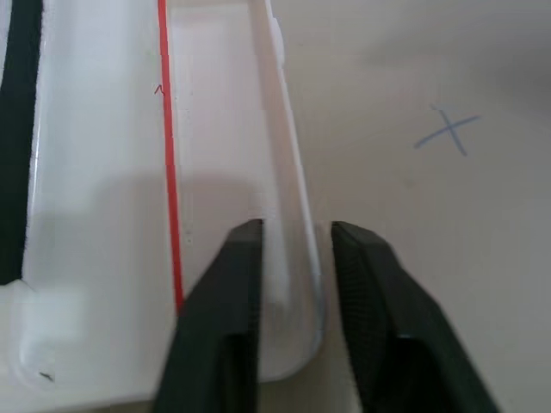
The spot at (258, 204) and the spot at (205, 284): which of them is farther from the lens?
the spot at (258, 204)
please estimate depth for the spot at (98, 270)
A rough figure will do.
10 centimeters
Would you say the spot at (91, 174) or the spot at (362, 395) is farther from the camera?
the spot at (91, 174)
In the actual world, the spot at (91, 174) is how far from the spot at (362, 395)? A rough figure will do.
11 centimeters
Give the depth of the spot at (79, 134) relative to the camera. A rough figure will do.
12 centimeters
